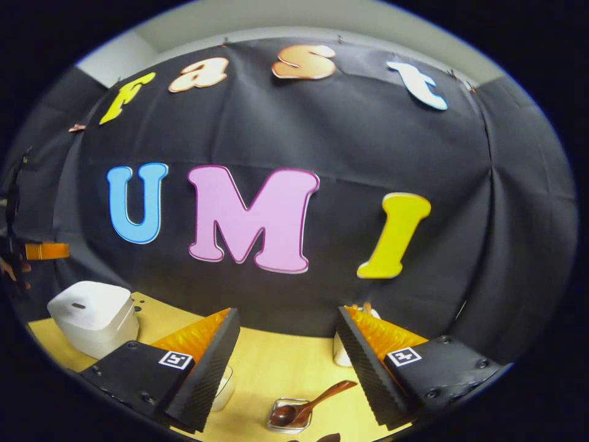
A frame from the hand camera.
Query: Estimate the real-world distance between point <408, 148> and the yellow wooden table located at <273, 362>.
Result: 80.6 cm
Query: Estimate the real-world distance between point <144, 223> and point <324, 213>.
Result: 56.2 cm
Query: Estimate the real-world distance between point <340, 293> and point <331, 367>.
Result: 27.7 cm
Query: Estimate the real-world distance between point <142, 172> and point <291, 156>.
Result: 47.9 cm
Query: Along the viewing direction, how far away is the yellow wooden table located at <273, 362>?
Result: 44.8 cm
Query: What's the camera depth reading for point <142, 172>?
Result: 47.7 cm
